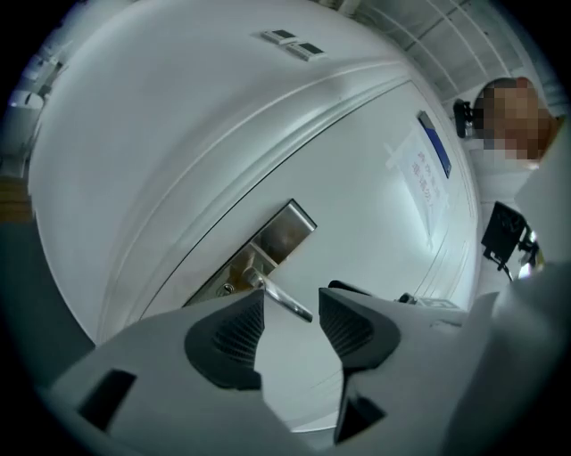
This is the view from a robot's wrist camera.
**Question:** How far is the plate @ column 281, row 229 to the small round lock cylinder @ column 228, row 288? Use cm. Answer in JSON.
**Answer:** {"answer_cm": 14.0}

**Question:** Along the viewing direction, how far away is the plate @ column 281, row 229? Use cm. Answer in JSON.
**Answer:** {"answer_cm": 22.7}

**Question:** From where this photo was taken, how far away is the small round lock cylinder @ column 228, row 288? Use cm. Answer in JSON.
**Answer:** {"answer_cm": 21.6}

